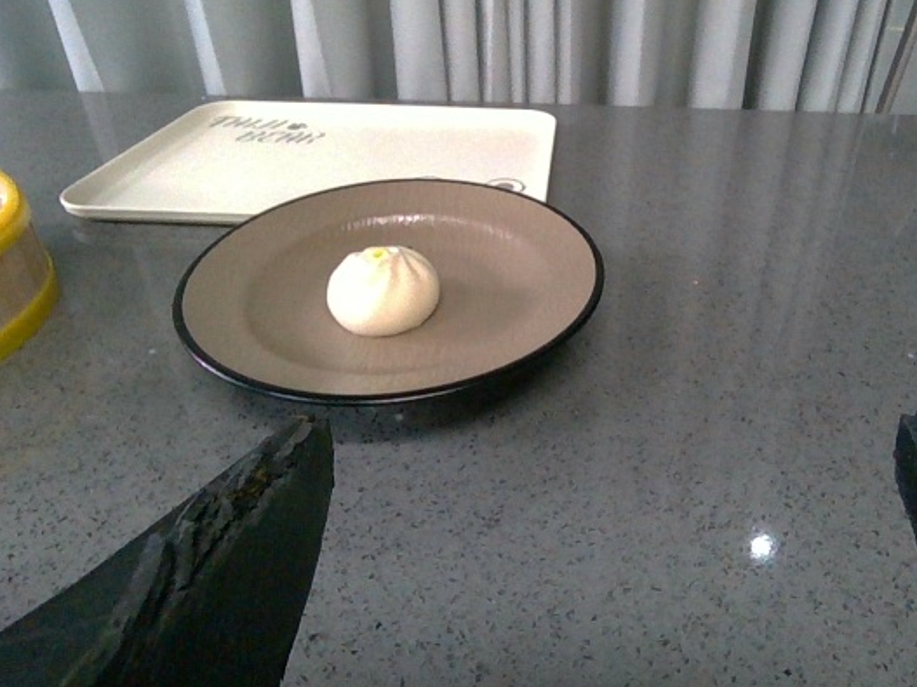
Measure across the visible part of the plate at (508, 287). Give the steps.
Real size ~ 21.2 cm
Opposite edges: (175, 322), (600, 261)
Apparent size = sqrt((600 - 175)**2 + (322 - 261)**2) = 429 px
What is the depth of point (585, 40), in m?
0.762
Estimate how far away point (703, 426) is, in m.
0.334
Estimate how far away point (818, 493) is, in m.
0.300
